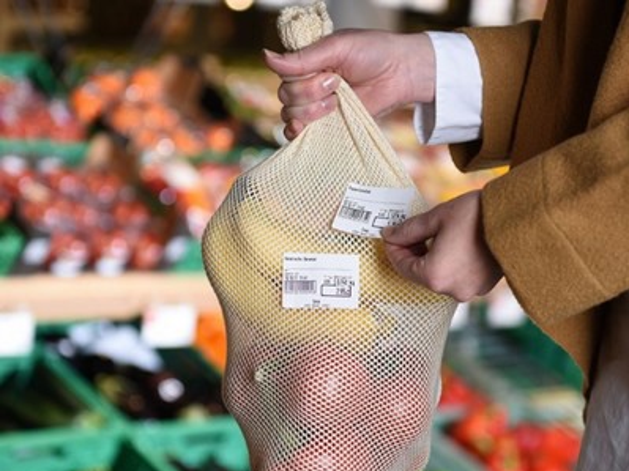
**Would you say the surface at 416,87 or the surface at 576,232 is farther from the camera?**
surface at 416,87

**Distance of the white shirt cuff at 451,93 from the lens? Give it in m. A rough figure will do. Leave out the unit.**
1.6

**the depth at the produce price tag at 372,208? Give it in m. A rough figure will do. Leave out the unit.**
1.5

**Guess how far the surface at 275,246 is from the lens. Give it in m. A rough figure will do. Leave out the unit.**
1.5

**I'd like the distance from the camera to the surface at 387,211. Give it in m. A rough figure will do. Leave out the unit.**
1.5

